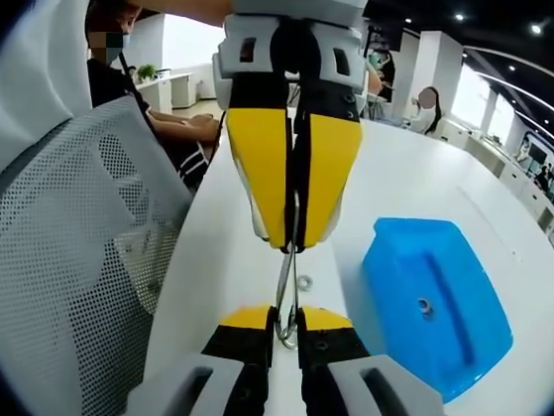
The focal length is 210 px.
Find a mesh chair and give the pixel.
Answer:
(79, 268)

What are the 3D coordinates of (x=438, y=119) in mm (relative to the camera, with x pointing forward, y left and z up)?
(1494, -1591, 900)

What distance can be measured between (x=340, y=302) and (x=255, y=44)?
0.645ft

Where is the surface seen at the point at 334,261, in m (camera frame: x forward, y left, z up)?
(0.202, -0.058, -0.054)

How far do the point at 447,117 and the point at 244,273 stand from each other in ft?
16.526

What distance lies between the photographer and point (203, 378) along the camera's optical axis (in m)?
0.046

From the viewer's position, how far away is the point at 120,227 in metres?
0.177

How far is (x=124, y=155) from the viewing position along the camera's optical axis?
184 mm

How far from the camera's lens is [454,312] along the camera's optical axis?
142 mm

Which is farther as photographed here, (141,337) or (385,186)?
(385,186)

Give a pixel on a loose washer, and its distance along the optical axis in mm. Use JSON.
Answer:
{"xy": [305, 283], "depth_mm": 181}

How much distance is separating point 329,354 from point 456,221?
1.202 feet

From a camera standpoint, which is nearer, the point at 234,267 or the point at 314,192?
the point at 314,192

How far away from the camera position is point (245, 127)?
6.9cm

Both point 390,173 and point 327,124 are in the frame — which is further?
point 390,173

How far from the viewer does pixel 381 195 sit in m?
0.306

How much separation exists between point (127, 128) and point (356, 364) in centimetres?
27.1

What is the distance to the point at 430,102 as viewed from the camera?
147.2 cm

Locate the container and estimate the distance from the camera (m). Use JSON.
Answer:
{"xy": [435, 302], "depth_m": 0.157}

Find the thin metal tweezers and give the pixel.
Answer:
[286, 268]

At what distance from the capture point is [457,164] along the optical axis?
1.754 ft
